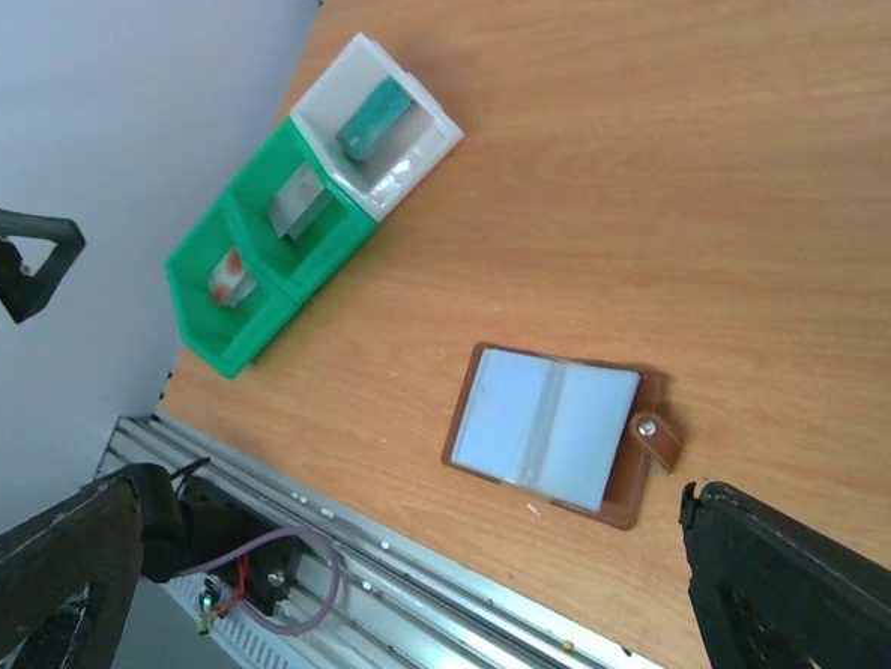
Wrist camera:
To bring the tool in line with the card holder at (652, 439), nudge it right.
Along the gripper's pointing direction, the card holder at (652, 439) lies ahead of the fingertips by 225 millimeters.
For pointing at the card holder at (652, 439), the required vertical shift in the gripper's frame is down.
